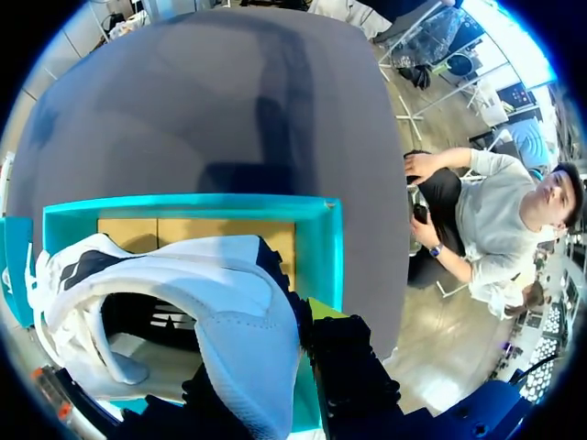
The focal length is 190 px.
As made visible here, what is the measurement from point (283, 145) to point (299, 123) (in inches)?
2.11

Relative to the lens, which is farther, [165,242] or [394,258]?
[394,258]

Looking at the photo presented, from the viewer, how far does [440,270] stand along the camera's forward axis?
60.7 centimetres

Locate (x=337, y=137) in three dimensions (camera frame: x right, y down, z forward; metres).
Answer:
(0.082, -0.156, 0.315)

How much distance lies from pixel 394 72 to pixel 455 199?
1751 millimetres

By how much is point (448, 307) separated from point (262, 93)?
235.4cm

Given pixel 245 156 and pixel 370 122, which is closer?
pixel 245 156

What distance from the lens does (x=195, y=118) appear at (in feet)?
0.863

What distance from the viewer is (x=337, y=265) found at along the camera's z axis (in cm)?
15.4

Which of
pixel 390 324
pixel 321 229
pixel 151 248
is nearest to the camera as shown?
pixel 321 229

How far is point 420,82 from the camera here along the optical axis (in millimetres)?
1381

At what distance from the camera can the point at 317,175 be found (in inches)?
11.96

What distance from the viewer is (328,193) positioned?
30.7 cm

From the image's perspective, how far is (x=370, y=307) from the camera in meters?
0.319

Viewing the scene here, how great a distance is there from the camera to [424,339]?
1.338 m

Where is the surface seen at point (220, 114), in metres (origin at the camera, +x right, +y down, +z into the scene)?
(-0.120, -0.186, 0.272)

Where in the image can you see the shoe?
(229,311)

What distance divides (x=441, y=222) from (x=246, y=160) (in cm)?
80.9
